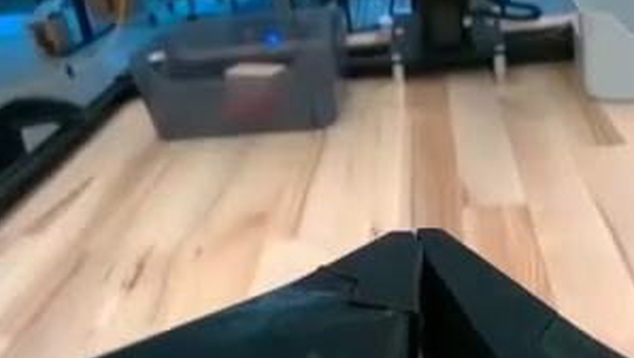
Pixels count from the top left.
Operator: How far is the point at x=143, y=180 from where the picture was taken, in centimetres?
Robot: 59.6
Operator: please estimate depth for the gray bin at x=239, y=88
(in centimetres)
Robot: 63.3
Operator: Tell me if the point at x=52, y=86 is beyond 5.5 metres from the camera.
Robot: No.
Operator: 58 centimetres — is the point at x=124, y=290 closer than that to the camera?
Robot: Yes.
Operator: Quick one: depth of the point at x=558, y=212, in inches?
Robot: 17.8
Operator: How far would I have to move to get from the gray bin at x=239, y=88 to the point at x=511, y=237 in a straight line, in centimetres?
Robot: 30.3
